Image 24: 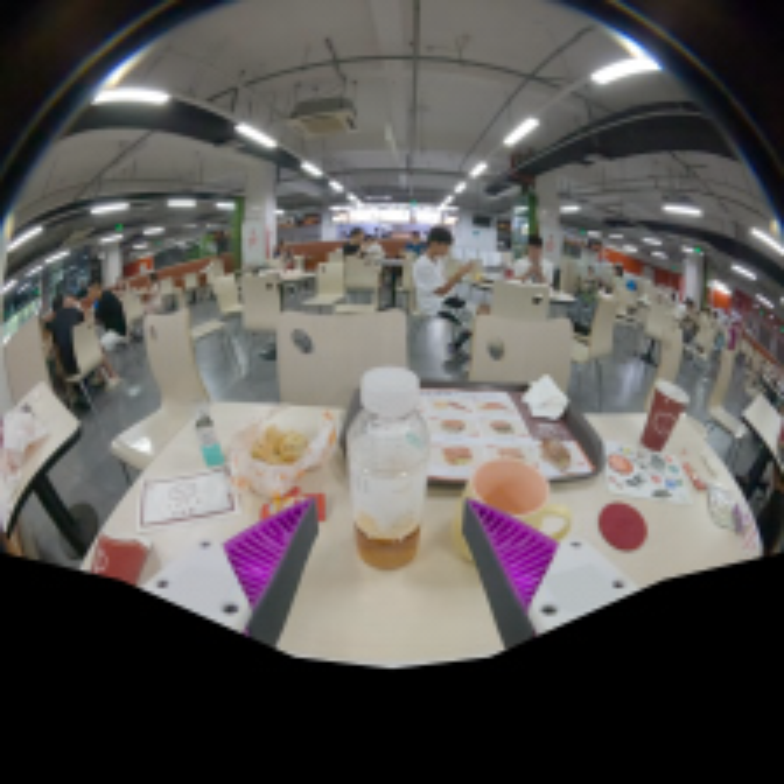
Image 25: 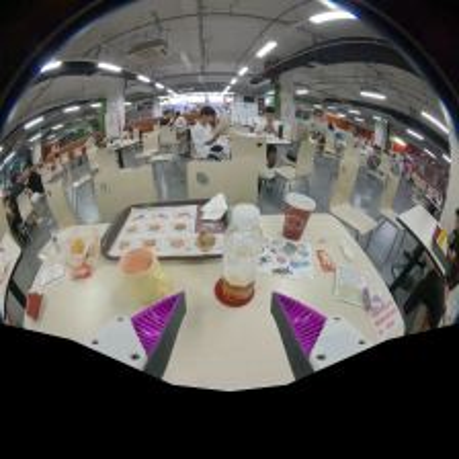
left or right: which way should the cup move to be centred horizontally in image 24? Left
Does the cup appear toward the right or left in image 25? Left
